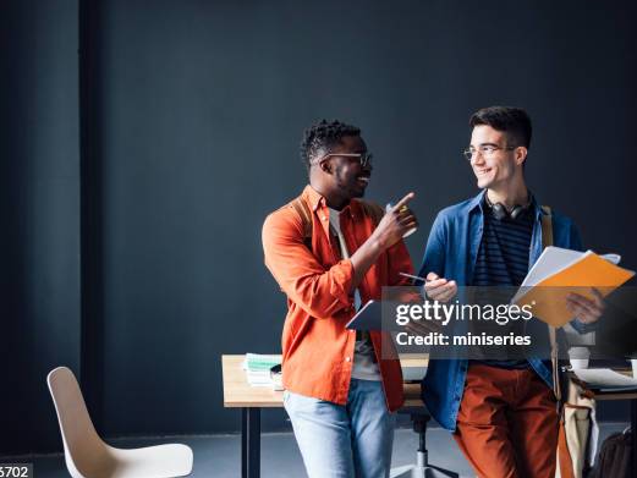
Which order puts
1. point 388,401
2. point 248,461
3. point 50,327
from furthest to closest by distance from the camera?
point 50,327 → point 248,461 → point 388,401

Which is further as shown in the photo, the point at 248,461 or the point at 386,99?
the point at 386,99

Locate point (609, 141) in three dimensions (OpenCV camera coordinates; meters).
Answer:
(1.99, -0.67, 5.19)

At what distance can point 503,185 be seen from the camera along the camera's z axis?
2492 millimetres

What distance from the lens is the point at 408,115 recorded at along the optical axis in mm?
5031

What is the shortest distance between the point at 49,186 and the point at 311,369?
2853 millimetres

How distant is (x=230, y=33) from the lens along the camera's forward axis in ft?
15.9

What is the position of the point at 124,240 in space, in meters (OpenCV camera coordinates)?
(-1.24, 0.01, 4.81)

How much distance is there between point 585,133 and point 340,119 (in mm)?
1677

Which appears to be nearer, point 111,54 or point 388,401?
point 388,401

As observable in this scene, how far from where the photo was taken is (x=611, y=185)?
5.20 metres

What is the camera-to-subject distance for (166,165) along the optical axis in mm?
4839

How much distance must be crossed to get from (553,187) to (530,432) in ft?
10.2

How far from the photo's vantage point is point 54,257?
451 cm

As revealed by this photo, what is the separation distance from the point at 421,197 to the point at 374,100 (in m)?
0.71

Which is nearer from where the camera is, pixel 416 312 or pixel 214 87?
pixel 416 312

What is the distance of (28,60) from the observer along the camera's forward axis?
4.46 metres

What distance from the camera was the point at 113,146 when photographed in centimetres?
479

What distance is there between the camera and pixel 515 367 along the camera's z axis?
2349mm

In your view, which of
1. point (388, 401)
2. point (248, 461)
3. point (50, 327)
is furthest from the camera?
point (50, 327)

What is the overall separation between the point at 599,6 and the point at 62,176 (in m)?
3.69

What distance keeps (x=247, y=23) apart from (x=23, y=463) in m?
3.00

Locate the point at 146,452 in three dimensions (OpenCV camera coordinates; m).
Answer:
(-0.69, 0.85, 3.02)
